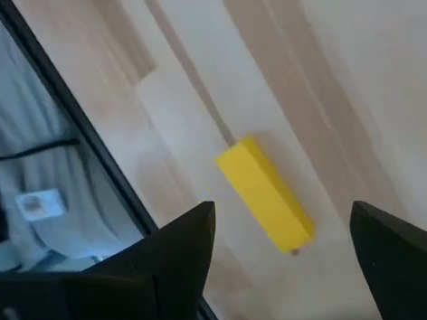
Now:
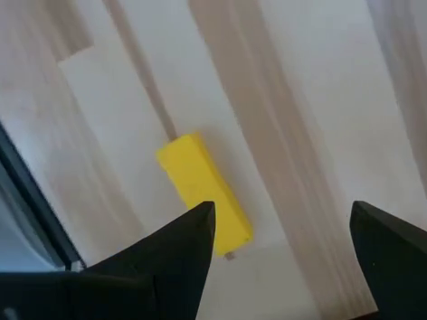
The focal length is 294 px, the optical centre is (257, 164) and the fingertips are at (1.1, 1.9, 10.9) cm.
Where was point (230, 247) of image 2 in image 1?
[292, 244]
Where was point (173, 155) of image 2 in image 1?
[230, 161]
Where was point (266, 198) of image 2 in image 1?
[325, 197]
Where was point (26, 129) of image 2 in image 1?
[118, 142]
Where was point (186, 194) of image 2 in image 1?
[246, 197]
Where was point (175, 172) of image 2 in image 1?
[233, 177]
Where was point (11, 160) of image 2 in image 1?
[110, 166]
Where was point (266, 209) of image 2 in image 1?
[326, 207]
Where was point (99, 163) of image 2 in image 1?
[174, 168]
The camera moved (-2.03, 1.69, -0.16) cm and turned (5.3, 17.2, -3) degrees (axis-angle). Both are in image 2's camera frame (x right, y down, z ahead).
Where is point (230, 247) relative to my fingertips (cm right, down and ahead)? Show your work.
Same point in image 1: (292, 244)
Lens distortion: small
Corrected for the turn = (292, 244) rotated by (-5.3, -17.2, 3) degrees = (197, 275)
Shift in x = 197 - 230 = -33 px
Pixels from centre = 197 - 257 = -60 px
Depth = (focal length × move right - pixels from centre × move ahead) / shift = (294 × (-2.03) - (-60) × (-0.16)) / (-33) = (-596.82 - 9.6) / (-33) = -606.42 / (-33) = 18.4 cm
Right of the camera = (x - centre x) × depth / focal length = (230 - 257) × 18.4 / 294 = -1.7 cm
Down from the camera = (y - centre y) × depth / focal length = (247 - 164) × 18.4 / 294 = 5.2 cm
From the fingertips = (right, down, depth) - fingertips = (-1.7, 5.2, 18.4) - (1.1, 1.9, 10.9) = (-2.8, 3.3, 7.5) cm
Between the fingers? no
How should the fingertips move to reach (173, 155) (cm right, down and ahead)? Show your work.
Same point in image 1: (230, 161)
Lens distortion: small
Corrected for the turn = (230, 161) rotated by (-5.3, -17.2, 3) degrees = (135, 185)
Shift in x = 135 - 173 = -38 px
Pixels from centre = 135 - 257 = -122 px
Depth = (focal length × move right - pixels from centre × move ahead) / shift = (294 × (-2.03) - (-122) × (-0.16)) / (-38) = (-596.82 - 19.52) / (-38) = -616.34 / (-38) = 16.2 cm
Right of the camera = (x - centre x) × depth / focal length = (173 - 257) × 16.2 / 294 = -4.6 cm
Down from the camera = (y - centre y) × depth / focal length = (155 - 164) × 16.2 / 294 = -0.5 cm
From the fingertips = (right, down, depth) - fingertips = (-4.6, -0.5, 16.2) - (1.1, 1.9, 10.9) = (-5.7, -2.4, 5.3) cm
Between the fingers? no
